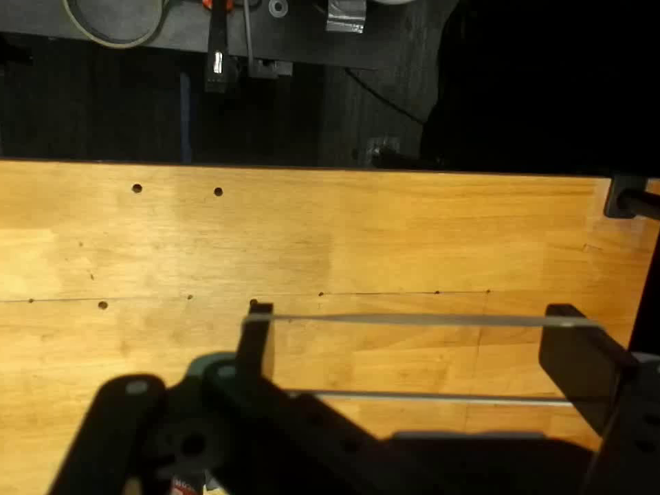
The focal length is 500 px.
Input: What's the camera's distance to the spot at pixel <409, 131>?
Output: ~1.342 m
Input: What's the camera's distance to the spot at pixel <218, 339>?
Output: ~0.573 m
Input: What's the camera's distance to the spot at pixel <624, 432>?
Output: ~0.089 m
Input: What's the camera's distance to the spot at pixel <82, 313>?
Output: ~0.529 m
